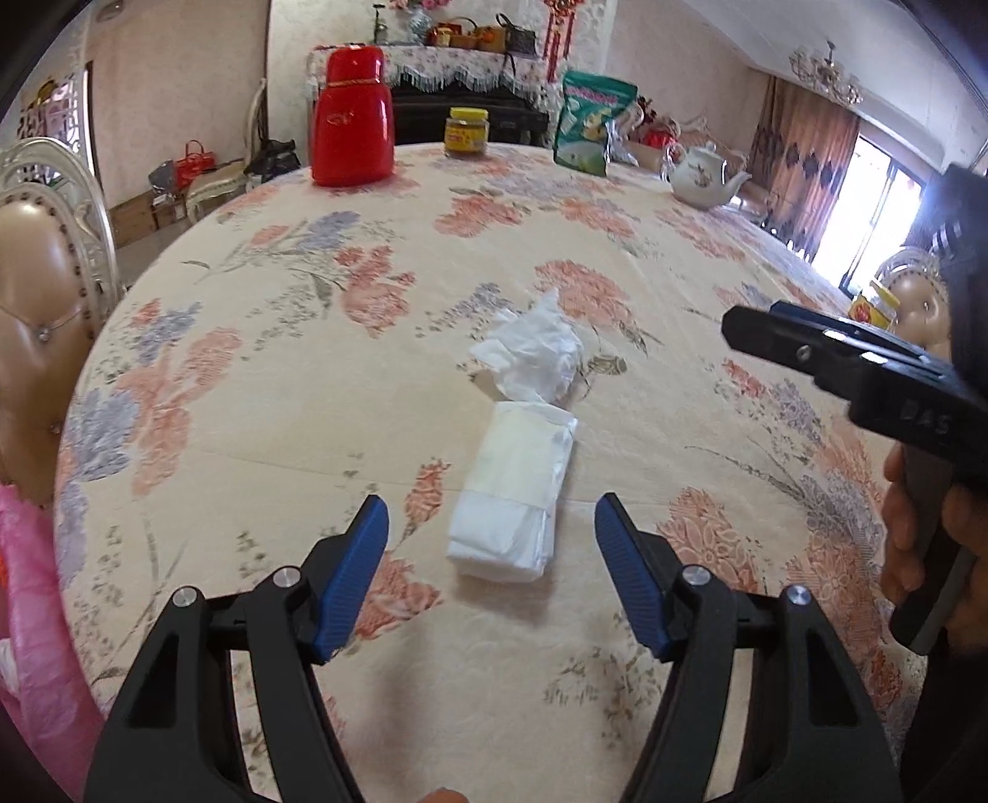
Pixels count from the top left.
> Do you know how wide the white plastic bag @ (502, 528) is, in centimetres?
Looks like 3.9 cm.
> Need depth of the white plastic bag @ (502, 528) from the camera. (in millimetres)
Close to 138 mm.
